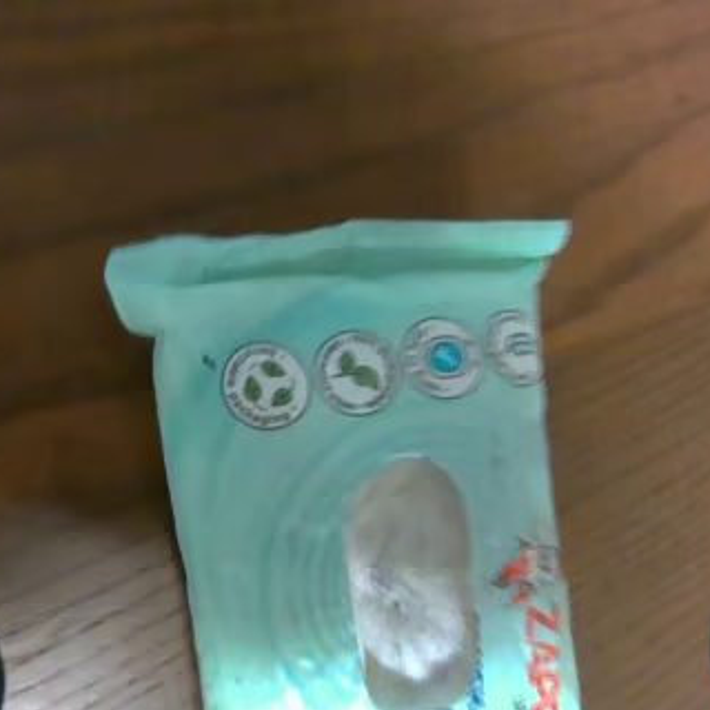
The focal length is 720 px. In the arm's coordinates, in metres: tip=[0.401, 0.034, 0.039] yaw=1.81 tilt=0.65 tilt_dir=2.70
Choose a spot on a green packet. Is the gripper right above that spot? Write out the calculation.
Green packet: pixel (349, 362)
Where the gripper would land: (272, 620)
Gap right in the picture ≈ 0.012 m
Gap up in the picture ≈ 0.041 m
Picture right, in the arm's axes = (cos(yaw), sin(yaw)) = (cos(1.81), sin(1.81)) = (-0.237, 0.972)
Picture up, in the arm's axes = (-sin(yaw), cos(yaw)) = (-0.972, -0.237)
Move = gap right · picture right + gap up · picture up = 0.012 · (-0.237, 0.972) + 0.041 · (-0.972, -0.237) = (-0.043, 0.002) m
New position = tip + move = (0.401, 0.034) + (-0.043, 0.002) = (0.358, 0.036) m
Length of the move = √((-0.043)² + 0.002²) = 0.043 m
Lined up (within 0.02 m)? 0.043 ≥ 0.02, so no
